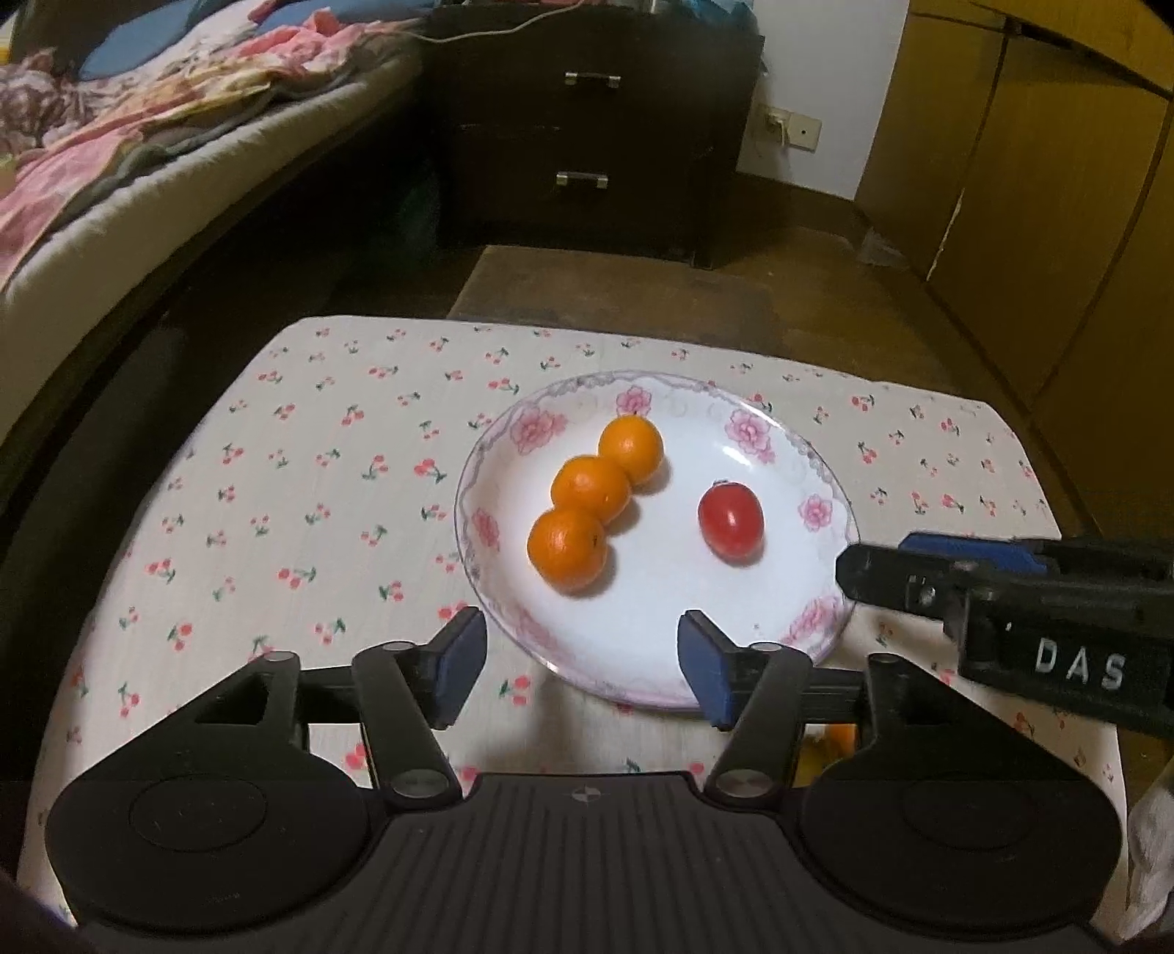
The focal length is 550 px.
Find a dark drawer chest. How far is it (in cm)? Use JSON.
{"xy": [593, 127], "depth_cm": 80.8}
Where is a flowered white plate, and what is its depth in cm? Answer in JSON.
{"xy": [609, 641], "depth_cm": 22.5}
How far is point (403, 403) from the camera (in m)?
0.318
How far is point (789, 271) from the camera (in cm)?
109.4
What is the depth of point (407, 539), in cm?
25.6
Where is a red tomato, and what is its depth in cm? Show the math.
Position in the image: (727, 511)
Endpoints: (730, 482), (730, 560)
Apparent size = 560 - 482 = 78 px
Actual size ≈ 3.6 cm
Depth = focal length × actual size / apparent size = 550 × 3.6 / 78 = 25.4 cm
